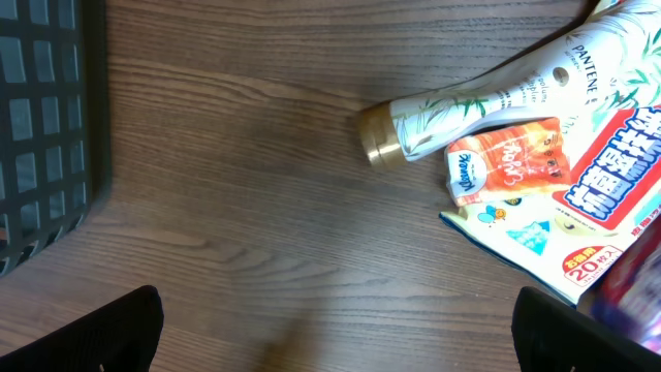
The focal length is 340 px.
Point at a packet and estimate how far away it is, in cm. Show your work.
Pixel: (508, 163)
Edge pixels: (498, 130), (513, 198)
Apparent size = √((513 - 498)² + (198 - 130)²) = 70 px
Physical size ≈ 4.9 cm
Depth = focal length × physical size / apparent size = 340 × 4.9 / 70 = 23.8 cm
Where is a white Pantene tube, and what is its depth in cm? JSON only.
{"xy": [593, 71], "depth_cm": 19.9}
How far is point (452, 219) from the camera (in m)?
0.263
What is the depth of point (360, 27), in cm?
25.9
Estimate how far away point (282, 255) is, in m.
0.330
